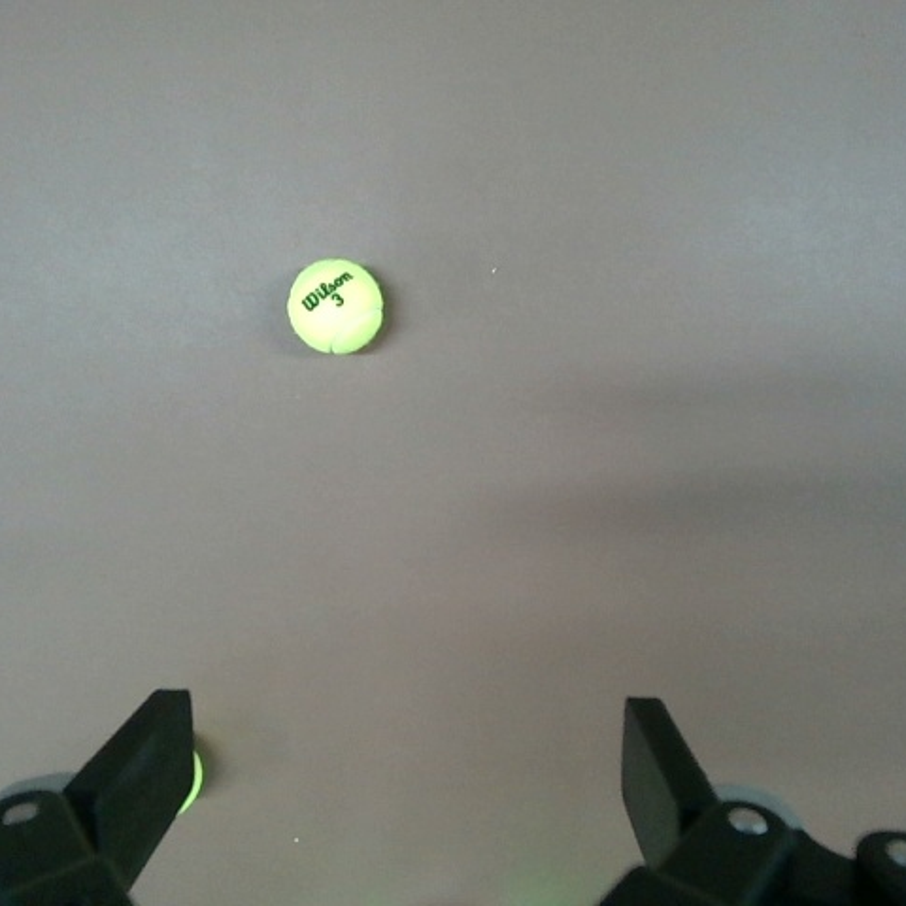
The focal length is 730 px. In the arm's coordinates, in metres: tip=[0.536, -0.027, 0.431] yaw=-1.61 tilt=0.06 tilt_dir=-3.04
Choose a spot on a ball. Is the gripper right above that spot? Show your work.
Ball: at (336, 306)
Spot straight below the gripper: (437, 457)
Offset right in the image ≈ -0.068 m
Offset up in the image ≈ 0.117 m
Image right, in the arm's axes = (cos(yaw), sin(yaw)) = (cos(-1.61), sin(-1.61)) = (-0.039, -0.999)
Image up, in the arm's axes = (-sin(yaw), cos(yaw)) = (0.999, -0.039)
Move = offset right × image right + offset up × image up = -0.068 × (-0.039, -0.999) + 0.117 × (0.999, -0.039) = (0.120, 0.063) m
Goal = tip + move = (0.536, -0.027) + (0.120, 0.063) = (0.656, 0.036) m
Distance to move = √(0.120² + 0.063²) = 0.136 m
Lined up (within 0.02 m)? 0.136 ≥ 0.02, so no
